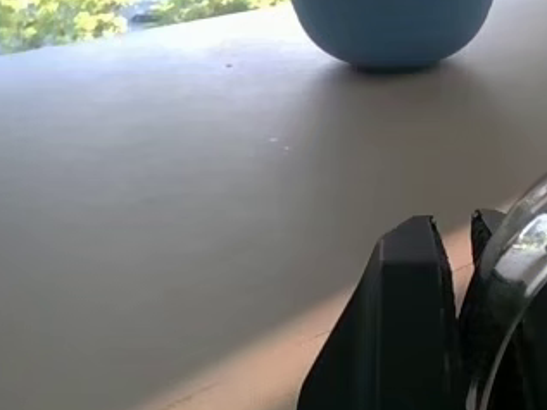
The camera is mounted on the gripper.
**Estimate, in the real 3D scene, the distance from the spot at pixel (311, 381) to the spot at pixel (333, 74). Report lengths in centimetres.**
32.7 centimetres.

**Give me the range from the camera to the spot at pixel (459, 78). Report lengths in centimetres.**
35.6 centimetres.

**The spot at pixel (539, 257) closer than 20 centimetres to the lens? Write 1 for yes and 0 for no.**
1

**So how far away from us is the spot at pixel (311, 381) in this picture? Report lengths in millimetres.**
69 millimetres.

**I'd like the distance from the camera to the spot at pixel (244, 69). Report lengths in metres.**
0.399 metres.

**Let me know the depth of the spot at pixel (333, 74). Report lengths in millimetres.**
381 millimetres.

